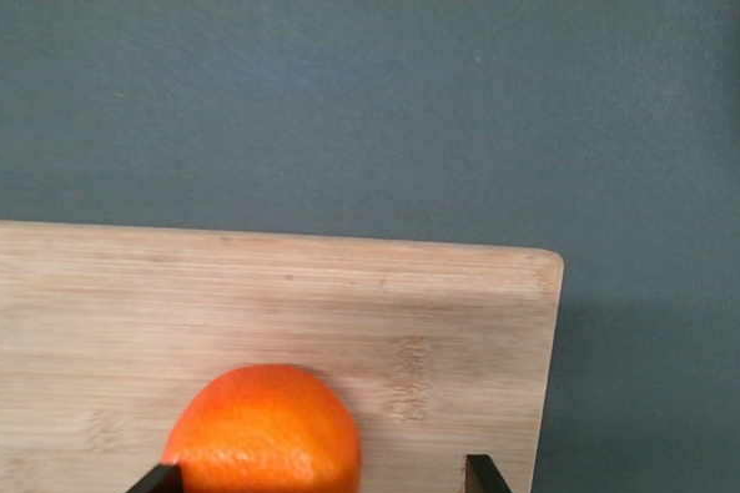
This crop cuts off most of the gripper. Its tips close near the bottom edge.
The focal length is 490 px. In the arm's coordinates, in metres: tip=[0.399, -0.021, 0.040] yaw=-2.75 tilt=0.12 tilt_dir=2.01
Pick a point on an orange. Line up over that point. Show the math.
Orange: at (266, 448)
Going straight down, the gripper lands at: (326, 487)
Gap right in the image ≈ -0.017 m
Gap up in the image ≈ 0.021 m
Image right, in the arm's axes = (cos(yaw), sin(yaw)) = (cos(-2.75), sin(-2.75)) = (-0.924, -0.382)
Image up, in the arm's axes = (-sin(yaw), cos(yaw)) = (0.382, -0.924)
Move = gap right × image right + gap up × image up = -0.017 × (-0.924, -0.382) + 0.021 × (0.382, -0.924) = (0.024, -0.013) m
Goal = tip + move = (0.399, -0.021) + (0.024, -0.013) = (0.423, -0.034) m
Length of the move = √(0.024² + (-0.013)²) = 0.027 m
Lined up already (within 0.02 m)? 0.027 ≥ 0.02, so no
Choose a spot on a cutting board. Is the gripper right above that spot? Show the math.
Cutting board: at (91, 330)
Going straight down, the gripper lands at: (326, 487)
Gap right in the image ≈ -0.093 m
Gap up in the image ≈ 0.048 m
Image right, in the arm's axes = (cos(yaw), sin(yaw)) = (cos(-2.75), sin(-2.75)) = (-0.924, -0.382)
Image up, in the arm's axes = (-sin(yaw), cos(yaw)) = (0.382, -0.924)
Move = gap right × image right + gap up × image up = -0.093 × (-0.924, -0.382) + 0.048 × (0.382, -0.924) = (0.104, -0.009) m
Goal = tip + move = (0.399, -0.021) + (0.104, -0.009) = (0.503, -0.030) m
Length of the move = √(0.104² + (-0.009)²) = 0.104 m
Lined up (within 0.02 m)? 0.104 ≥ 0.02, so no
